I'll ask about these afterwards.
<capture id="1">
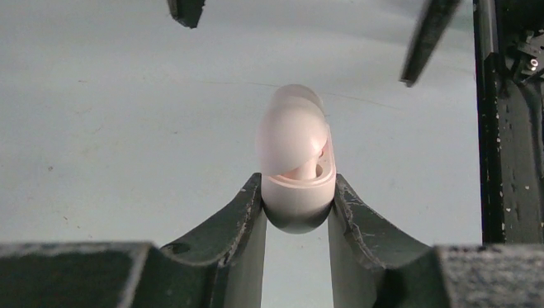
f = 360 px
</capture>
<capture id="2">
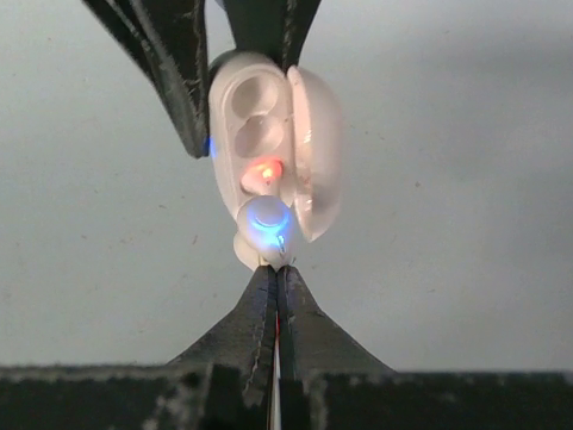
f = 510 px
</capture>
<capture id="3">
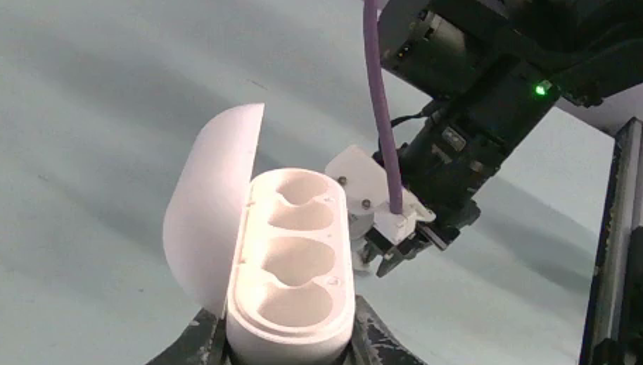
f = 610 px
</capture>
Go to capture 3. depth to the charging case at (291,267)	4.9in
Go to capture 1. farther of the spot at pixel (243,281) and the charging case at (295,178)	the charging case at (295,178)
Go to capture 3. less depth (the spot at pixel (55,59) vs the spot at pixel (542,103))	the spot at pixel (542,103)
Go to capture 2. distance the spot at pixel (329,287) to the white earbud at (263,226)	13.0in
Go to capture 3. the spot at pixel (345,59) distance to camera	28.1in
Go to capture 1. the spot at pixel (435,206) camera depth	14.6in
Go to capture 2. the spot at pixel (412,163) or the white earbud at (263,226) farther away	the spot at pixel (412,163)
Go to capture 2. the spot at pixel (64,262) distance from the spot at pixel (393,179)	11.4in
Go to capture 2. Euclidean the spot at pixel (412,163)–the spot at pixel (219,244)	7.7in
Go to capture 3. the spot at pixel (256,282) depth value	4.5in
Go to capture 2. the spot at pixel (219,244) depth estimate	16.6in
